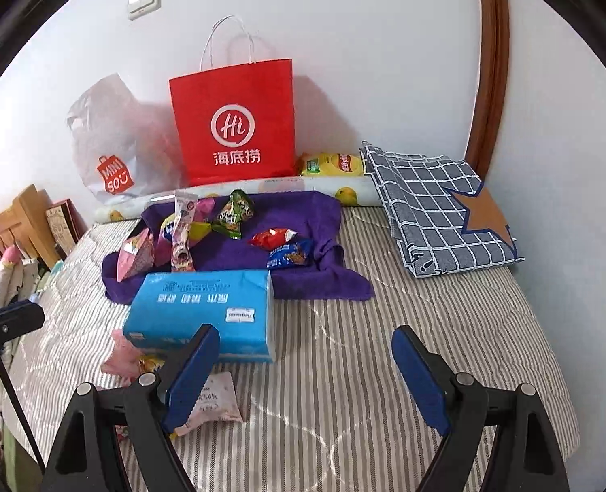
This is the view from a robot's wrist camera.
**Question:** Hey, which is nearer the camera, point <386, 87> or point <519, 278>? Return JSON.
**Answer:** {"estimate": "point <519, 278>"}

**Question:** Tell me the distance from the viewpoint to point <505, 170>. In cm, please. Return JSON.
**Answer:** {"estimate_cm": 42.5}

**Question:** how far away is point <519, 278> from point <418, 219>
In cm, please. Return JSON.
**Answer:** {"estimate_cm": 24.7}

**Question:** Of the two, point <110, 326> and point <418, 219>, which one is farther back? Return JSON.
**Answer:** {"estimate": "point <418, 219>"}

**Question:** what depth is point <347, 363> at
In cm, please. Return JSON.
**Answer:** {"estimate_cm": 23.1}

